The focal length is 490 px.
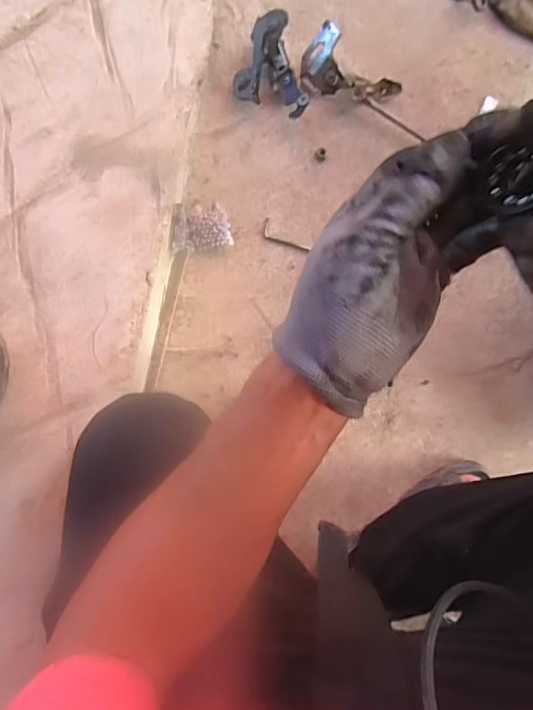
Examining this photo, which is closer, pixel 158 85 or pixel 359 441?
pixel 158 85

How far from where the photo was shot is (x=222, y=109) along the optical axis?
687 millimetres

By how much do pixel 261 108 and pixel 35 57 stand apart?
0.295m

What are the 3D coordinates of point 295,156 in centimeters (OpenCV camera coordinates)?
(4.2, -28.7, 70.7)

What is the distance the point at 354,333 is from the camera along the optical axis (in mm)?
245

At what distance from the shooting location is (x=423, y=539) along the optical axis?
0.559 m

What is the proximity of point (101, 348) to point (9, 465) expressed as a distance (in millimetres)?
143

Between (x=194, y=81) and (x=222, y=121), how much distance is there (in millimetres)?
63

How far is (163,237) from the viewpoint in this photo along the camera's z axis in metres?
0.573

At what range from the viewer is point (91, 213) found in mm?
558

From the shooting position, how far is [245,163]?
69.5 cm

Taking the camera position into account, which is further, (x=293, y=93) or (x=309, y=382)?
(x=293, y=93)

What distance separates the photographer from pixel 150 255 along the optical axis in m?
0.558

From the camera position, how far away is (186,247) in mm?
679

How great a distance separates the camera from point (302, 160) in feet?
2.336

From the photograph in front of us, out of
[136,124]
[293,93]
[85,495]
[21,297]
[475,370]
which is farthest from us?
[475,370]

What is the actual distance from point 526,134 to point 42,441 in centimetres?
46.9

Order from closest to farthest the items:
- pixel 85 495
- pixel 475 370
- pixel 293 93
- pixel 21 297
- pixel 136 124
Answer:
pixel 85 495
pixel 21 297
pixel 136 124
pixel 293 93
pixel 475 370

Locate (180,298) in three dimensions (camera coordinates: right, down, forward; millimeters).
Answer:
(-121, -79, 686)

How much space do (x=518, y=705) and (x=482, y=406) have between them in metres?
0.445

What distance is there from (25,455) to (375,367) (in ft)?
1.239

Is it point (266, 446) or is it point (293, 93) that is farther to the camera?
point (293, 93)

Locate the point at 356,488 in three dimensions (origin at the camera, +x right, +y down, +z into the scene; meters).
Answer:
(0.132, 0.195, 0.713)
